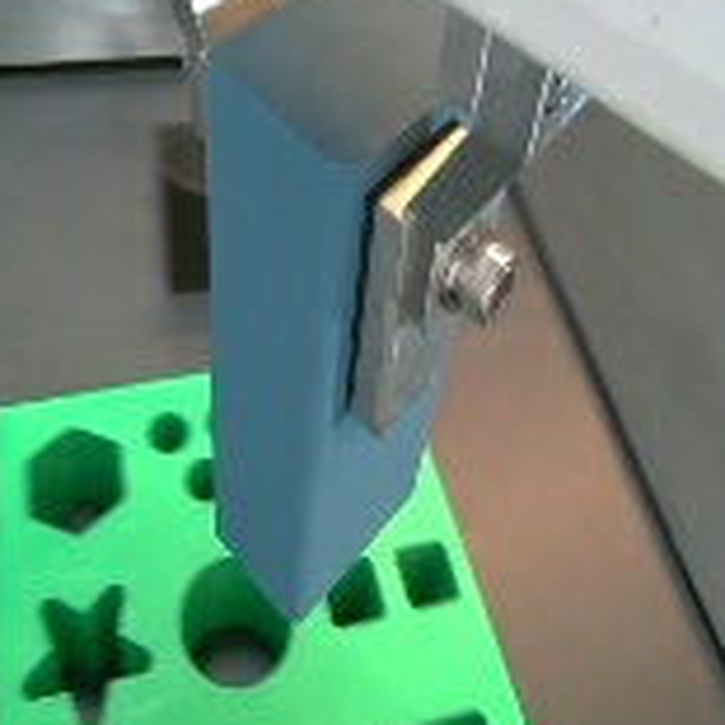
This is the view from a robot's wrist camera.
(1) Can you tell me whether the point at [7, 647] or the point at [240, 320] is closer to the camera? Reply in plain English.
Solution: The point at [240, 320] is closer to the camera.
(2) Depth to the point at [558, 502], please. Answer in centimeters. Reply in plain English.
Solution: Roughly 46 cm.
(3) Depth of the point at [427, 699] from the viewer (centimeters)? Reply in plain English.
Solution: It's about 32 cm away.
